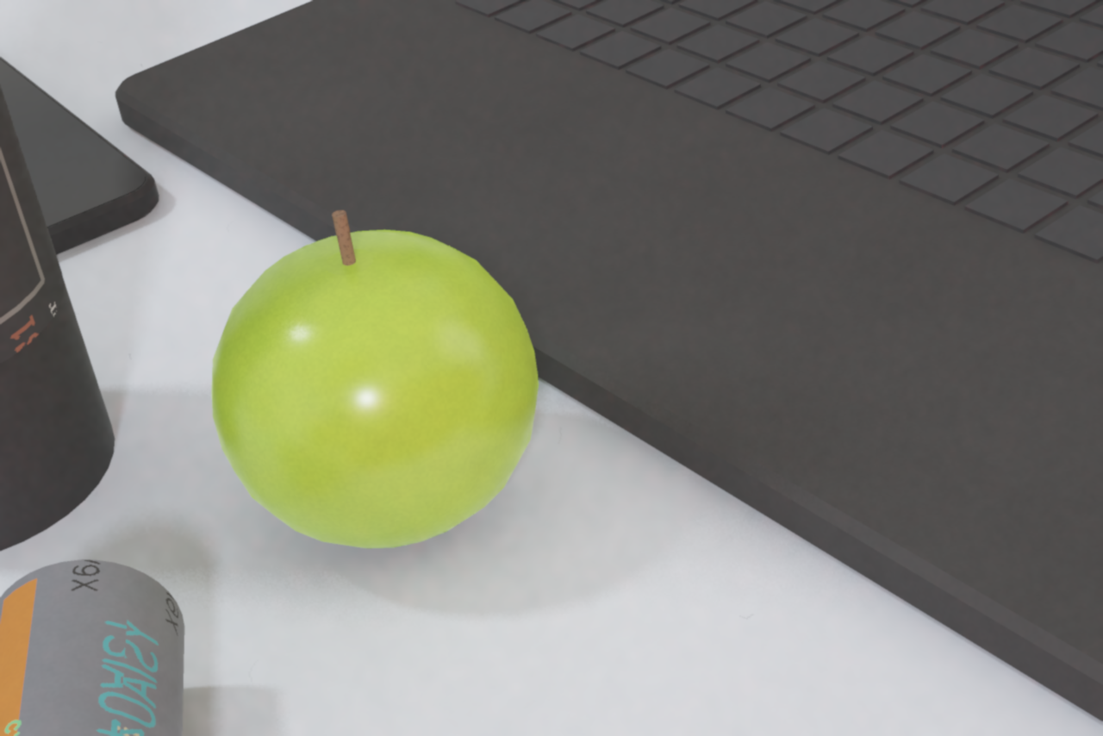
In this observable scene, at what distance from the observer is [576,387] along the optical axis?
0.357m

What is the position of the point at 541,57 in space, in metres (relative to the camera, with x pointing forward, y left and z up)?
(0.475, 0.003, 0.086)

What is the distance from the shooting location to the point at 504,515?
1.100ft

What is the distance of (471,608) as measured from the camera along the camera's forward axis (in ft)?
1.033

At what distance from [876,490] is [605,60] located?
19.3cm

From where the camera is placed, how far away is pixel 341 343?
11.69 inches

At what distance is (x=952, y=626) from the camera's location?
11.57 inches

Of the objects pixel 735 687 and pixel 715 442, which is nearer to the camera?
pixel 735 687

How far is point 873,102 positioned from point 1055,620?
0.185 metres

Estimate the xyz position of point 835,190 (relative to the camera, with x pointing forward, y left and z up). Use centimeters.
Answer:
(39.9, -6.6, 4.2)

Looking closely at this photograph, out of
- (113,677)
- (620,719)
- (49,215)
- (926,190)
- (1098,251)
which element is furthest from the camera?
(49,215)

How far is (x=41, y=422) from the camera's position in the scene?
0.339m

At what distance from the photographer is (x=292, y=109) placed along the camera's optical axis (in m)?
0.465

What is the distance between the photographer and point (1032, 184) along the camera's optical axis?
0.391m

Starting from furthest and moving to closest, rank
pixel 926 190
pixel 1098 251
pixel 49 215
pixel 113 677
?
pixel 49 215 > pixel 926 190 > pixel 1098 251 > pixel 113 677

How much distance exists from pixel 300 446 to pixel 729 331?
0.335 ft

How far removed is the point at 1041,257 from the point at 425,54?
0.640 feet

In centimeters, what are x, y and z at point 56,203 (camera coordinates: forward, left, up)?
(44.4, 12.9, 4.3)

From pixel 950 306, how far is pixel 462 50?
18.5 cm

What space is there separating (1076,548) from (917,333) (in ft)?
0.228

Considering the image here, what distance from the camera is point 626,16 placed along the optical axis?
488 mm

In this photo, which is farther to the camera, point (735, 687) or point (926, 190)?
point (926, 190)
